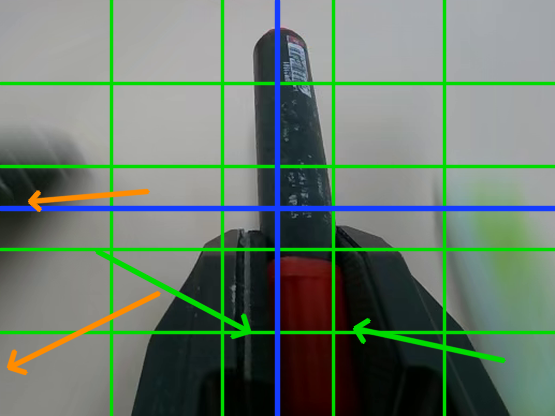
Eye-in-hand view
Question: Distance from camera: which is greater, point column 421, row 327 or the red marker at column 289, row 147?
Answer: The red marker at column 289, row 147 is the more distant one.

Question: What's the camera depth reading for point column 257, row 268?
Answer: 7.6 cm from the camera.

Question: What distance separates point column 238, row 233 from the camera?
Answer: Maybe 8.9 cm.

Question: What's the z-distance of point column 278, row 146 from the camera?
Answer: Somewhere near 10.2 cm.

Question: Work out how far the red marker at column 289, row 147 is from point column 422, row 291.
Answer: Looks like 4.5 cm.

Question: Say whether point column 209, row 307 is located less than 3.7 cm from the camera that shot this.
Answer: no

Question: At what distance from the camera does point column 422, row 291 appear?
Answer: It's 7.4 cm away.

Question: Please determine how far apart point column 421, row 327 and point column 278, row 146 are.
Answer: Roughly 5.4 cm in a straight line.

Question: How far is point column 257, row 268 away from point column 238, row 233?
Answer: The distance is about 1.5 cm.

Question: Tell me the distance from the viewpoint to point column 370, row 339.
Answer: The depth is 6.7 cm.

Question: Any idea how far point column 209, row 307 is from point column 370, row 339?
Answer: Approximately 2.5 cm.

